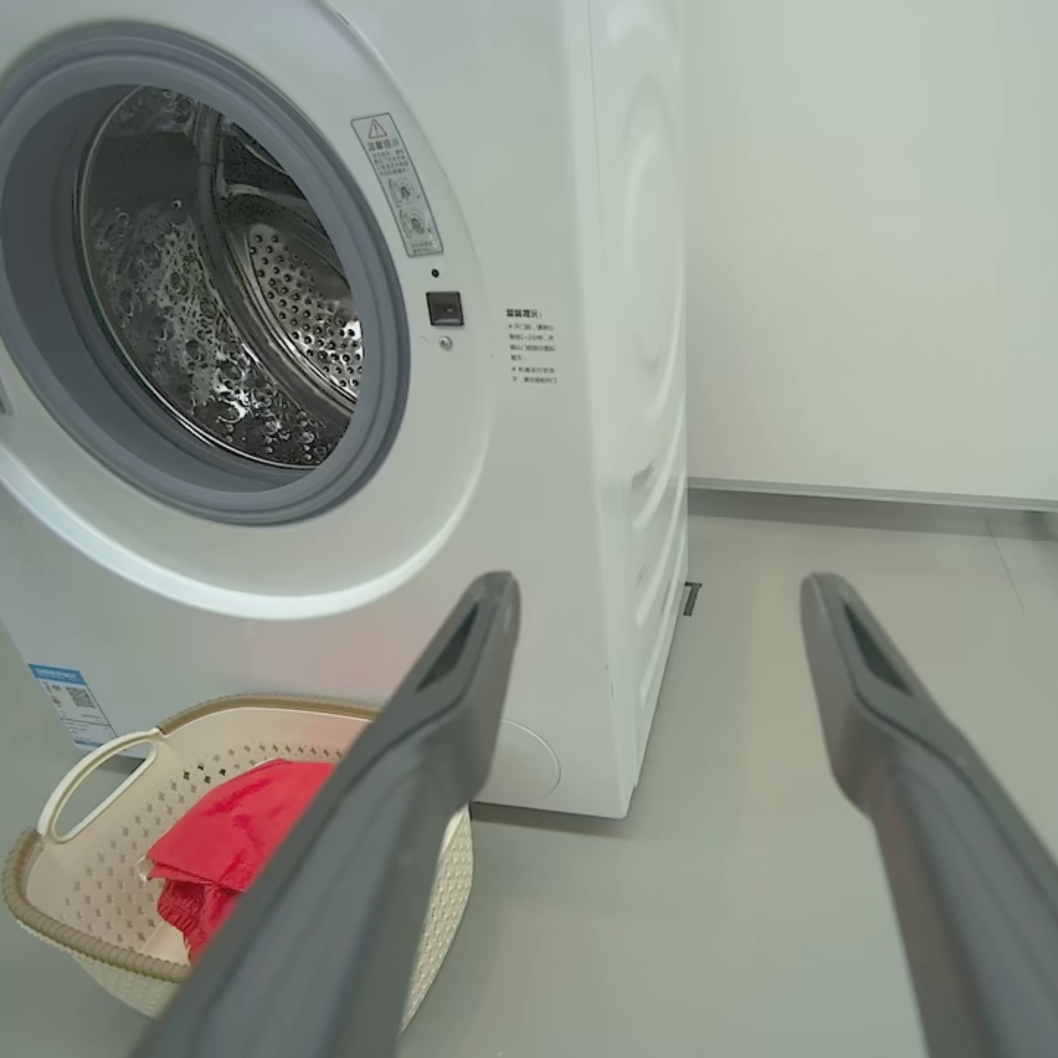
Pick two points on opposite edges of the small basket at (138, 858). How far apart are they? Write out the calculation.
Actual size ≈ 22.4 cm
Endpoints: (70, 953), (255, 696)
Apparent size = sqrt((255 - 70)^2 + (953 - 696)^2) = 317 px
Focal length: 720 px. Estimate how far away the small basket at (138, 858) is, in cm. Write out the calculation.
Depth = focal length * actual size / apparent size = 720 * 22.4 / 317 = 50.9 cm
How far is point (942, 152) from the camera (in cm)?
83.8
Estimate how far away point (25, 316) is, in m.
0.509
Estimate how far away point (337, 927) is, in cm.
6.2
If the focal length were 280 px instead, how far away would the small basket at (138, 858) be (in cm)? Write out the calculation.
Depth = focal length * actual size / apparent size = 280 * 22.4 / 317 = 19.8 cm
